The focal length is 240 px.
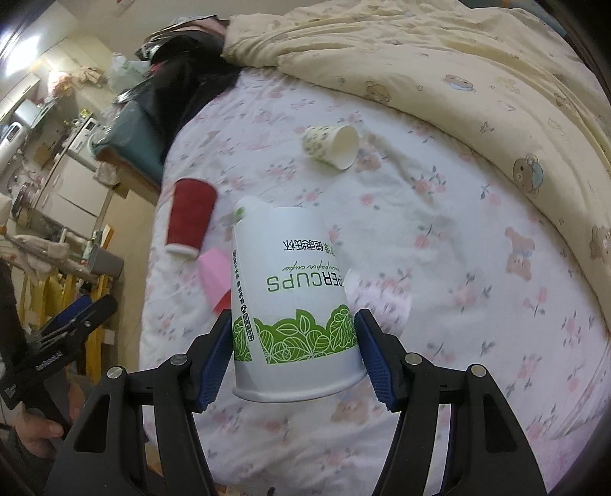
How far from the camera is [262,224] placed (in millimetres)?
105

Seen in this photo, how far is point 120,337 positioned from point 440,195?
1.677 meters

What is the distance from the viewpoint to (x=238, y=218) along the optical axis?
1.039ft

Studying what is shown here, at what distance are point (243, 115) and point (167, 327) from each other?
496mm

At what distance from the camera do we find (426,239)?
0.261 m

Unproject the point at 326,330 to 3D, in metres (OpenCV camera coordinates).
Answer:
(0.011, 0.029, 0.086)

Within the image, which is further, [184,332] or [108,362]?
[108,362]

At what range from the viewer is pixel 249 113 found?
0.486 metres

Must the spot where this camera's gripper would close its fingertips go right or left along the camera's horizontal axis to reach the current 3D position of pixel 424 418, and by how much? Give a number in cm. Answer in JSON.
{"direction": "right", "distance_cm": 3.5}

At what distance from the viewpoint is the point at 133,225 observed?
145.7 cm

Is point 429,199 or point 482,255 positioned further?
point 429,199

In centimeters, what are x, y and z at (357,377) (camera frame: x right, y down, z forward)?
(2.5, 5.0, 8.4)

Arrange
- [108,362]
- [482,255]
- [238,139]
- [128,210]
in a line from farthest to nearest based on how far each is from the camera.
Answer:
[128,210]
[108,362]
[238,139]
[482,255]

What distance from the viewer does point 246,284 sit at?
9.7 cm

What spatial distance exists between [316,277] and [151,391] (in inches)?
3.08

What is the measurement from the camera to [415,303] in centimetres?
24.1

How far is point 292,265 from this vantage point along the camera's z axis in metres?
0.095

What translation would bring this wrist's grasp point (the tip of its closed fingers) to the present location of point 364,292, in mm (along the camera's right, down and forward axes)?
(63, -1, 83)

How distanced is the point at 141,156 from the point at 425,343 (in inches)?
26.89

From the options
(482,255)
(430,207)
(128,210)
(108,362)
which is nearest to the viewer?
(482,255)

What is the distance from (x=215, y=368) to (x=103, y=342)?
165.6 cm

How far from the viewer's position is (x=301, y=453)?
204mm

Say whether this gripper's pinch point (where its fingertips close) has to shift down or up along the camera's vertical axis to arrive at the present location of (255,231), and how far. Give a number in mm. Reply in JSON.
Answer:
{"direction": "up", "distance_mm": 47}

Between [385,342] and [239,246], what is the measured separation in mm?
76

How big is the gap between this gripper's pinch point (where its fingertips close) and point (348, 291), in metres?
0.098

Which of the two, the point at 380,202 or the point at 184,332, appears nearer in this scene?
the point at 380,202

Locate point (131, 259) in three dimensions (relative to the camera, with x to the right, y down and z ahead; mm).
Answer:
(-1114, 38, 1312)
